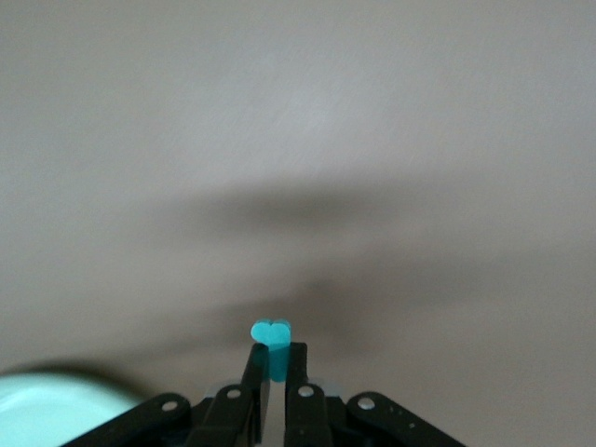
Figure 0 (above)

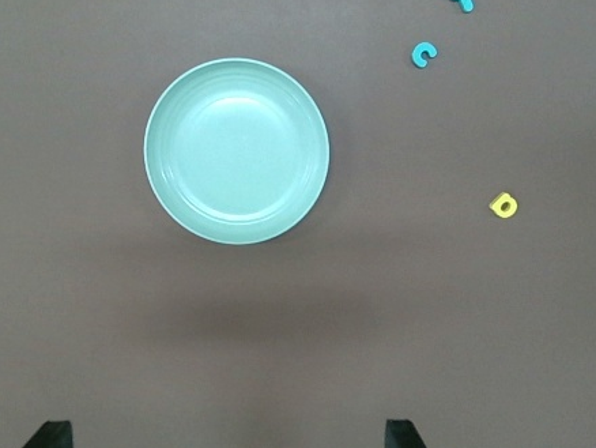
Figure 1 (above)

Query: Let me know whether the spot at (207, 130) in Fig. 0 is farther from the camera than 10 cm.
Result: yes
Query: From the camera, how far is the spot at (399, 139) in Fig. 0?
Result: Maybe 22.1 cm.
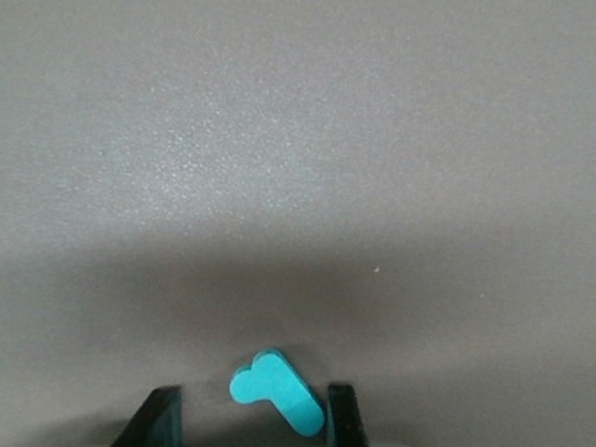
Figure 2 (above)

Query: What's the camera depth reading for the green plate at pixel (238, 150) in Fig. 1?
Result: About 57.7 cm from the camera.
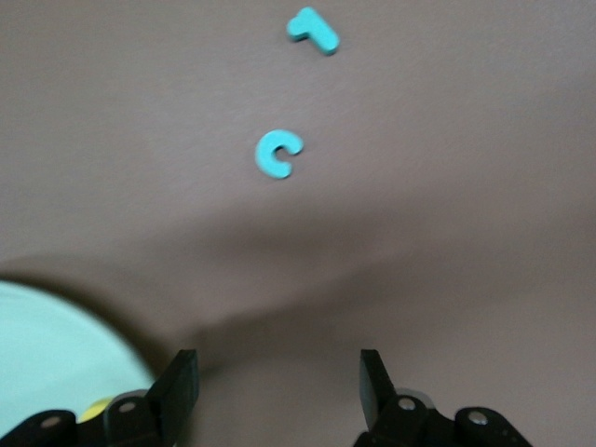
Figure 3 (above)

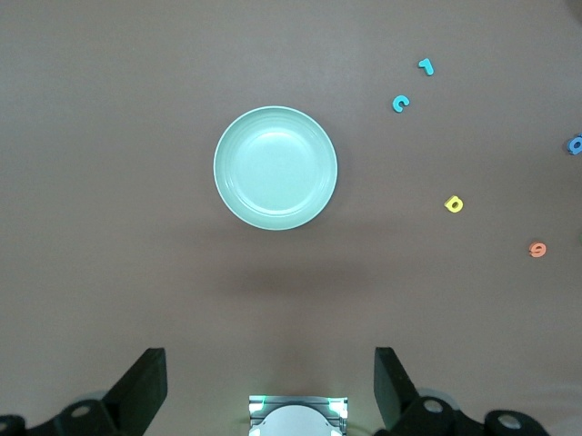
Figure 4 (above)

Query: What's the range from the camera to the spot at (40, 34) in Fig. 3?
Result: That's 18.2 cm.
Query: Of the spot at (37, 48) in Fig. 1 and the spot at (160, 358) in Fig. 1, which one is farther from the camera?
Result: The spot at (160, 358) in Fig. 1 sits farther back.
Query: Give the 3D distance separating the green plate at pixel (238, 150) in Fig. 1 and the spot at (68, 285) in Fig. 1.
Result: Close to 26.0 cm.
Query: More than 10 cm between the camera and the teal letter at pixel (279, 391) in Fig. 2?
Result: yes
